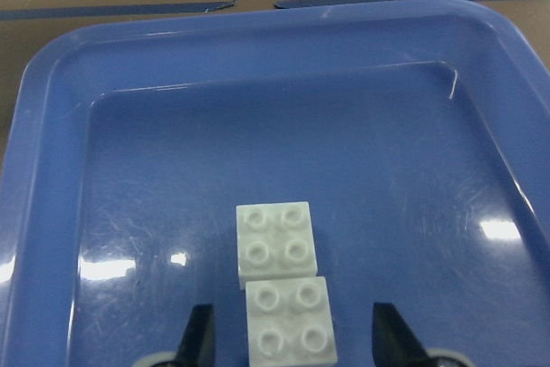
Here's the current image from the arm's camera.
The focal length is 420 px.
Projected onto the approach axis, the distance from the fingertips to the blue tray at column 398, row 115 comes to four inches.
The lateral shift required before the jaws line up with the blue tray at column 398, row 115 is three inches right.
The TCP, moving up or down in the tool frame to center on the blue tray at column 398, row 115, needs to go three inches up.
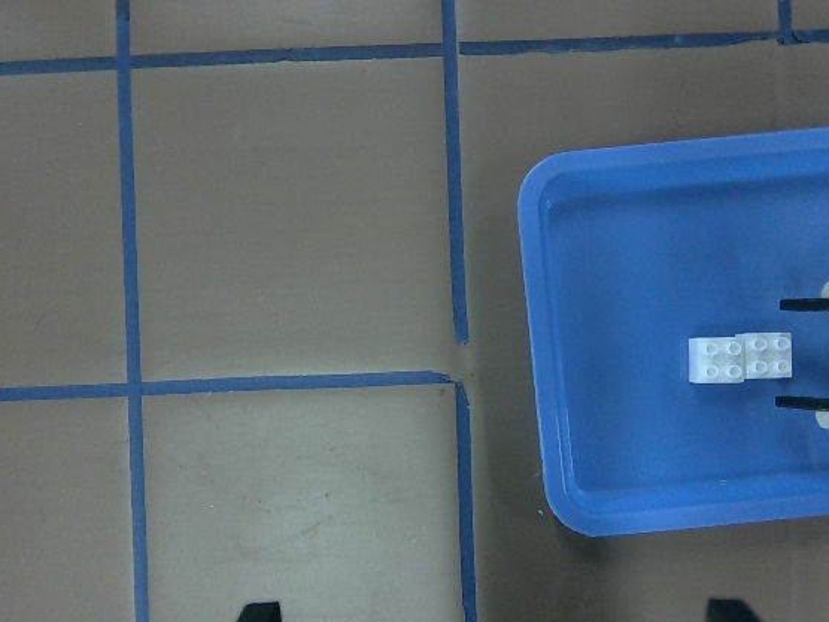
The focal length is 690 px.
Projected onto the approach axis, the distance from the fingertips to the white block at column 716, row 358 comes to thirteen inches.
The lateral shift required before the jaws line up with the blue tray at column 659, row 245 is six inches right.
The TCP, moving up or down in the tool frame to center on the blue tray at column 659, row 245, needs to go four inches up.
